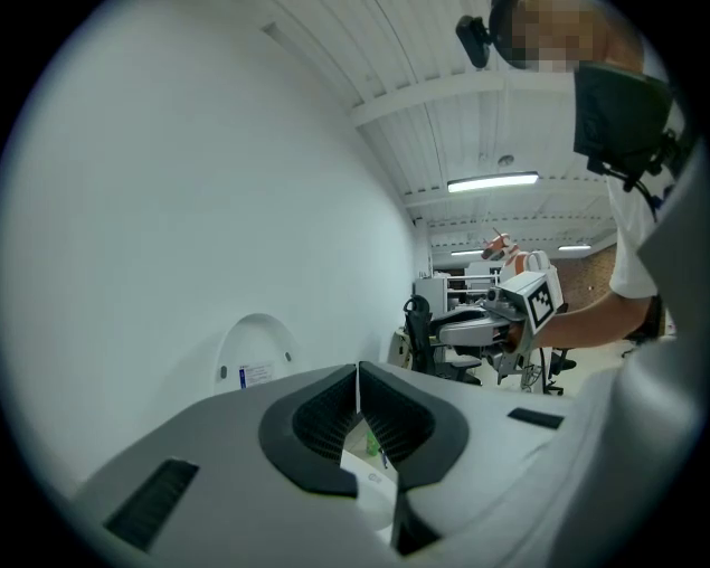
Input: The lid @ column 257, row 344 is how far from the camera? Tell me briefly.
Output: The camera is 55.2 centimeters from the lid @ column 257, row 344.
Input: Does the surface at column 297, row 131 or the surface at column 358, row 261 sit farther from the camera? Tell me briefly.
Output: My answer is the surface at column 358, row 261.
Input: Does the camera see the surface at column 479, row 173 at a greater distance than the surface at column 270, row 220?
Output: Yes
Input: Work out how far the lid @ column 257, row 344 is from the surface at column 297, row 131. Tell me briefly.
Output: About 113.4 centimeters.
